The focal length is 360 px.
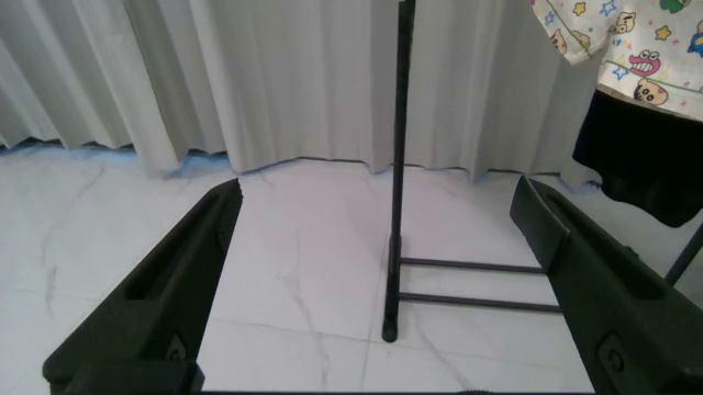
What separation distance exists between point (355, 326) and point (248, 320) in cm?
28.8

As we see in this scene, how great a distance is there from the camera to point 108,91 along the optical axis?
53.72 inches

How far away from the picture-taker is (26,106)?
1453 millimetres

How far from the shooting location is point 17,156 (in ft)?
5.46

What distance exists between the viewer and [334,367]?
0.86 metres

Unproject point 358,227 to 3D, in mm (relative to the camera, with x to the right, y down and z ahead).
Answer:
(34, 96, 1270)

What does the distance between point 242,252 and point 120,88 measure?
0.73 metres

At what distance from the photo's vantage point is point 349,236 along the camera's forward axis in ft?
4.04

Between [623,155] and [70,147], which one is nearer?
[623,155]

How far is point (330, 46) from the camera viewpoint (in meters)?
1.33

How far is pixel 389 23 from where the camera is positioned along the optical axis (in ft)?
4.00

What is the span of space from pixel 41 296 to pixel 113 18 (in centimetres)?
88.2

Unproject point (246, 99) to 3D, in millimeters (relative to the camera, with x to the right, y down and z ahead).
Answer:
(-394, -391, 1371)

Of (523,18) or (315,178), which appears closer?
(523,18)

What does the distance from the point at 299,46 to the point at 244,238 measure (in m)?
0.74

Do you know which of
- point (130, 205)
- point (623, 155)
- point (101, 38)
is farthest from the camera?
point (130, 205)

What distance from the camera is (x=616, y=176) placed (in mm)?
836

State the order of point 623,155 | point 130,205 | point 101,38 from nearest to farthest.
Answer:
point 623,155 < point 101,38 < point 130,205

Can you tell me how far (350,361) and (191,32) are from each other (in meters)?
1.15

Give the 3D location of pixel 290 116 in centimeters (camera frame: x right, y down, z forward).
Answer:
(-24.6, -35.4, 150.7)

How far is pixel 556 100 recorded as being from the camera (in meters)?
1.35

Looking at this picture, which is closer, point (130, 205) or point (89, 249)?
point (89, 249)

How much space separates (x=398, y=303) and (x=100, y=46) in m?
1.25
